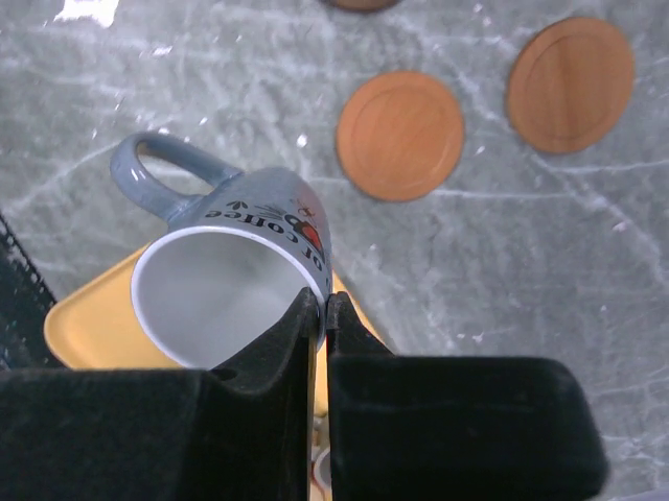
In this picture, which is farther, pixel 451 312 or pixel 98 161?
pixel 451 312

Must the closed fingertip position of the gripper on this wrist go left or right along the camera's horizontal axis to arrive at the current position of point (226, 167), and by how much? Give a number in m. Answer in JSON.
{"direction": "left", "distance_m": 0.045}

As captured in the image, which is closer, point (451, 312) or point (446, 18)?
point (446, 18)

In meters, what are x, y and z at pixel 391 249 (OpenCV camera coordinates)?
(0.039, 0.002, 0.326)

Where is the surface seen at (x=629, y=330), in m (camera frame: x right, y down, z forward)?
(0.265, 0.076, 0.374)

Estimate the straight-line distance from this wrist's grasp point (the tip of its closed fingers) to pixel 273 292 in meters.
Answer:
0.049

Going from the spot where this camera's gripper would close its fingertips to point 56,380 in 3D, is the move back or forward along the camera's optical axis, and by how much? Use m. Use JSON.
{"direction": "back", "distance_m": 0.116}

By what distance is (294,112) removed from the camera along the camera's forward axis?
0.929ft

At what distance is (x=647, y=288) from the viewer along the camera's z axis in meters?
0.359

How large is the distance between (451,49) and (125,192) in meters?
0.231

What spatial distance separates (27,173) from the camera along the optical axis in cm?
28.5

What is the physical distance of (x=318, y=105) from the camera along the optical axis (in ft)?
0.928

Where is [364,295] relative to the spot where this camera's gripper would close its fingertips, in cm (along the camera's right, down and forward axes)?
(2.1, 2.3, 19.0)

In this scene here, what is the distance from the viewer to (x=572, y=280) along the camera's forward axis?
35.0 cm

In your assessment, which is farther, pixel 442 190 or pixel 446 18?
pixel 442 190

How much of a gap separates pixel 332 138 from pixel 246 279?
0.474 feet

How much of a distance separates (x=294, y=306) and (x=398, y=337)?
250 mm

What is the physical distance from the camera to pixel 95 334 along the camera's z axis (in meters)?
0.331

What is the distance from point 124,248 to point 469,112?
0.274 meters

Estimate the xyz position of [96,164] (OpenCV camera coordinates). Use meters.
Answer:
(-0.172, -0.058, 0.286)

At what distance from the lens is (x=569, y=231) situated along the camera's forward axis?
33.2 centimetres

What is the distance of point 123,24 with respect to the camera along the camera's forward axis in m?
0.256

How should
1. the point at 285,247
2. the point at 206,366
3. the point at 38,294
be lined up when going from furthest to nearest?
1. the point at 38,294
2. the point at 206,366
3. the point at 285,247

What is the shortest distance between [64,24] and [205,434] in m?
0.314

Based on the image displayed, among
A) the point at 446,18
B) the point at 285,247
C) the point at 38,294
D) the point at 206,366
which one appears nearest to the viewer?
the point at 285,247

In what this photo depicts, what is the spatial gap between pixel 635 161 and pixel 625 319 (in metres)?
0.147

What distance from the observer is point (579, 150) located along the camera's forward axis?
30.7 centimetres
